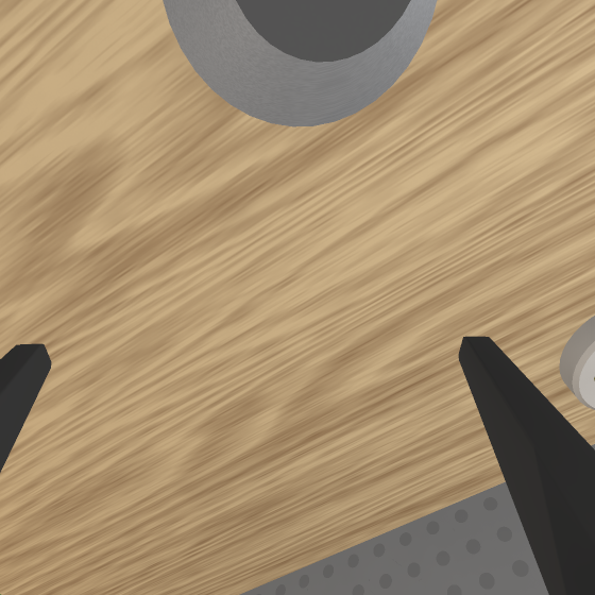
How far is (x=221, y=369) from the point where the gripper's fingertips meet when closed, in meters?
0.22

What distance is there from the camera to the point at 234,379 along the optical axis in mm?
333

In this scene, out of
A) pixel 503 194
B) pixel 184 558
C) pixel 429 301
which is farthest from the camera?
pixel 184 558

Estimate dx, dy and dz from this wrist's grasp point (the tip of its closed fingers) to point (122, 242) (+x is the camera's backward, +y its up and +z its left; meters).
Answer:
(-0.158, 0.046, 0.094)

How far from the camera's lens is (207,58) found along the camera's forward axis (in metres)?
0.11

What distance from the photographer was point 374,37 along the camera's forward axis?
0.242 feet

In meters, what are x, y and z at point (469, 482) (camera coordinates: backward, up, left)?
(-0.408, -0.164, -0.152)

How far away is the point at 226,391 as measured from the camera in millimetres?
338

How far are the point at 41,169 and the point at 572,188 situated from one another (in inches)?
11.91

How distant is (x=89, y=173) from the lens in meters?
0.25

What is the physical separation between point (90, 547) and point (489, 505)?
0.41 m

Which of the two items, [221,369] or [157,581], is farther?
[157,581]

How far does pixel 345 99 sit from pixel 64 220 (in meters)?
0.21

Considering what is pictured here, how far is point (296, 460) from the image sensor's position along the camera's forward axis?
14.98 inches

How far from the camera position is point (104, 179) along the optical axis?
0.26 m

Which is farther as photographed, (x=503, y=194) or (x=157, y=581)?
(x=157, y=581)

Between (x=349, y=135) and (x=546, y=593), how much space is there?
0.45m

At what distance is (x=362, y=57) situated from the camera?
10.2 cm

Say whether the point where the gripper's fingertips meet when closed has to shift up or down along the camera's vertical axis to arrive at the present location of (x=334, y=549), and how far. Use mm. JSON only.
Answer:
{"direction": "down", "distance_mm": 233}

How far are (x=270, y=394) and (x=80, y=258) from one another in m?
0.16

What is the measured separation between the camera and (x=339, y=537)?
43.9cm

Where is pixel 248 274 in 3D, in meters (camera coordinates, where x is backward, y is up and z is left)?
(-0.290, 0.014, 0.031)

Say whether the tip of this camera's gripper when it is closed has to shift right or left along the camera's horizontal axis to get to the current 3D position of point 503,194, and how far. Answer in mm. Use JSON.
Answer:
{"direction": "right", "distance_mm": 132}

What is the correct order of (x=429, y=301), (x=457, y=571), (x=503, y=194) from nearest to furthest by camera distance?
(x=503, y=194), (x=429, y=301), (x=457, y=571)

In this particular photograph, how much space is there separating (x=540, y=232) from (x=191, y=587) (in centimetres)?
46.0

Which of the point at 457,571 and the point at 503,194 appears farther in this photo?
the point at 457,571

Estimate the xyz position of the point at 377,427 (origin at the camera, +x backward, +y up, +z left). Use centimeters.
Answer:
(-36.6, -10.3, -6.4)
